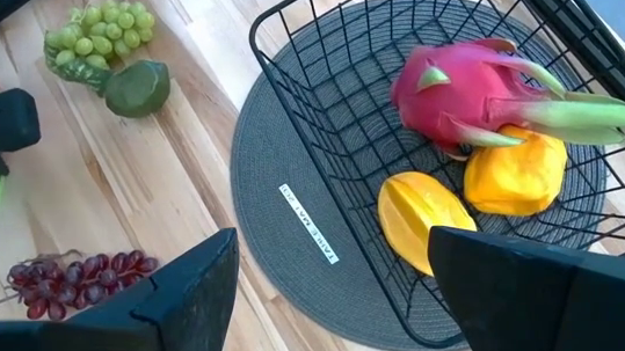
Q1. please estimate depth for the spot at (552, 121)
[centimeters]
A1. Its depth is about 28.5 cm.

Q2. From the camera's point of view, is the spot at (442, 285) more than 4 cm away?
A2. Yes

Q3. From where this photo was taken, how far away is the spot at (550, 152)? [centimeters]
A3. Close to 31.3 cm.

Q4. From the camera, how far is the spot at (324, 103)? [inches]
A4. The spot at (324, 103) sits about 16.4 in away.

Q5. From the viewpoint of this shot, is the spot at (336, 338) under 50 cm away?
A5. Yes

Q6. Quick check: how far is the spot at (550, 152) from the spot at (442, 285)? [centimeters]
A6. Around 27.3 cm.

